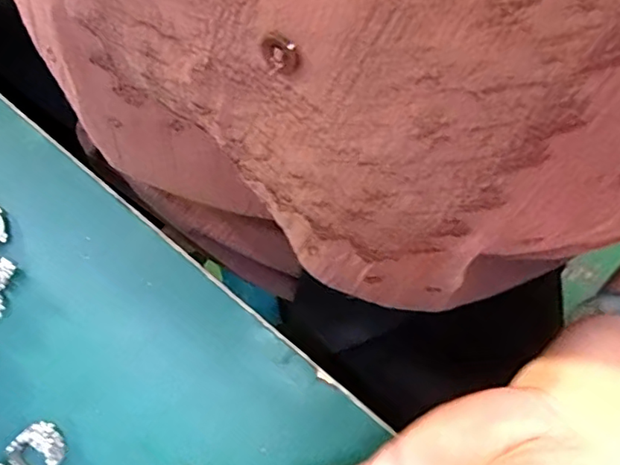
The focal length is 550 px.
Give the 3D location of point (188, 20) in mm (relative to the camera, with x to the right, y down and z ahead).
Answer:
(-37, -63, 162)

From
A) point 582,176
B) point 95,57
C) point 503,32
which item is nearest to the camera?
point 503,32

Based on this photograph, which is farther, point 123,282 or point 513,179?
point 123,282

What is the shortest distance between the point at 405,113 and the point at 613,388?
0.430ft

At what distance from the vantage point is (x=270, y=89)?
16.7 cm

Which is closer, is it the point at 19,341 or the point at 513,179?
the point at 513,179

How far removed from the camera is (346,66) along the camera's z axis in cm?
14.8

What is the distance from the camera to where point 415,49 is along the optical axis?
140mm

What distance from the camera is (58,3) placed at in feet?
0.57

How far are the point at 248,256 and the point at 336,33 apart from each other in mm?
203

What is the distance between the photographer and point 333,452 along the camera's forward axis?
0.25 meters

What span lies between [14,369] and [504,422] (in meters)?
0.21

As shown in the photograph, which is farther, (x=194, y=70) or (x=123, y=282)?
(x=123, y=282)

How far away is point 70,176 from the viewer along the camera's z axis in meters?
0.27

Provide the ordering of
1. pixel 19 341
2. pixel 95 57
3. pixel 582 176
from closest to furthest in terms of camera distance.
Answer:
pixel 582 176 → pixel 95 57 → pixel 19 341

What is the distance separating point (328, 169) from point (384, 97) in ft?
0.10

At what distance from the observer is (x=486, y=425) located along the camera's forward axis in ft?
0.68

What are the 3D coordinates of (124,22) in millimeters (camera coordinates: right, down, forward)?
(-59, -67, 171)

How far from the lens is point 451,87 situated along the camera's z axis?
141mm

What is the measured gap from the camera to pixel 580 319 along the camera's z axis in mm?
242

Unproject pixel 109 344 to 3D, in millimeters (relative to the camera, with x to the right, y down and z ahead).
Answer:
(-94, 53, 247)

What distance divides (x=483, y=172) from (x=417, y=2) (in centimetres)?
4.7

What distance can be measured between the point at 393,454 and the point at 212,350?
91 mm
